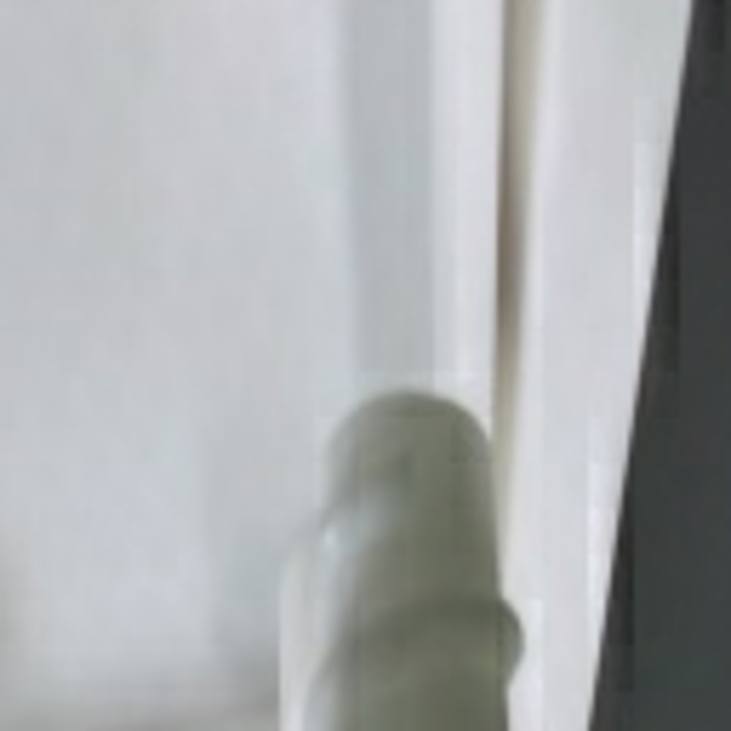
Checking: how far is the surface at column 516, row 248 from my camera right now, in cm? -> ~15.0 cm
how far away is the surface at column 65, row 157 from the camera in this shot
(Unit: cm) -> ~16.2 cm
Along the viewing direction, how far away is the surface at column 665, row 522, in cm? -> ~21.4 cm
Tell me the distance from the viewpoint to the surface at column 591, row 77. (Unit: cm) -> ~13.6 cm
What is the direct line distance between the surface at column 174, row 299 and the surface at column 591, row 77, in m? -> ~0.082 m
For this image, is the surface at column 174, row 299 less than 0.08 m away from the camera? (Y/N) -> N
